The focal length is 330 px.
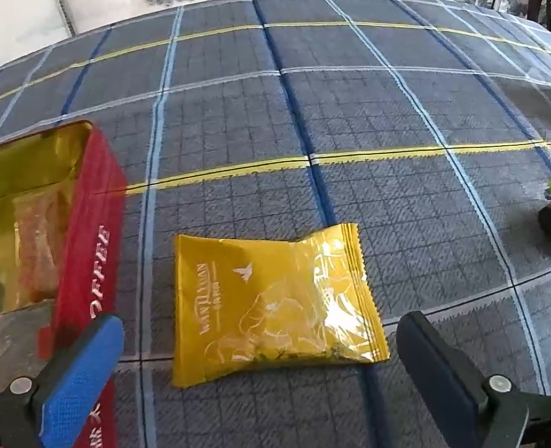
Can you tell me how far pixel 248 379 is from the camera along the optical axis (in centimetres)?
13.6

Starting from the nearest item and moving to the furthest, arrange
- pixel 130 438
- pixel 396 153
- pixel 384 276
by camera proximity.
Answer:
pixel 130 438 → pixel 384 276 → pixel 396 153

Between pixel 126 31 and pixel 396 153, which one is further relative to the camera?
pixel 126 31

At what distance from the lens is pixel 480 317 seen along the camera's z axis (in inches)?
5.76

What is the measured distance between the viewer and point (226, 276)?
0.15 metres

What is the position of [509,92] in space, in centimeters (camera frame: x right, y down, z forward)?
(24.9, -13.7, 26.3)

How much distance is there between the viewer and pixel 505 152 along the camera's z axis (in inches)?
8.35

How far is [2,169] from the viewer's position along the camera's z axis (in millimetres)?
172

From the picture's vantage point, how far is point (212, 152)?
21.2cm

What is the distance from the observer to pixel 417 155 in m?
0.21

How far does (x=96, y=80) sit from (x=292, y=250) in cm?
28.0

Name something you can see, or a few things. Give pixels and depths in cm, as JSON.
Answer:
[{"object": "open red toffee tin", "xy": [101, 230], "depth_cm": 15.2}, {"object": "yellow snack packet", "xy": [278, 305], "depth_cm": 13.6}]

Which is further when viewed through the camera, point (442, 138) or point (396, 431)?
point (442, 138)

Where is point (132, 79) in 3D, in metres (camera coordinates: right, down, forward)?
(-0.136, -0.139, 0.272)

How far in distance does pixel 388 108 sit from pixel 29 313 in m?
0.27

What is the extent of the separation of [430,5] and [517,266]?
1.487 feet

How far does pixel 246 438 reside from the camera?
12.1 cm

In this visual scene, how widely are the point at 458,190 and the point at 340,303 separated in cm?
11.8
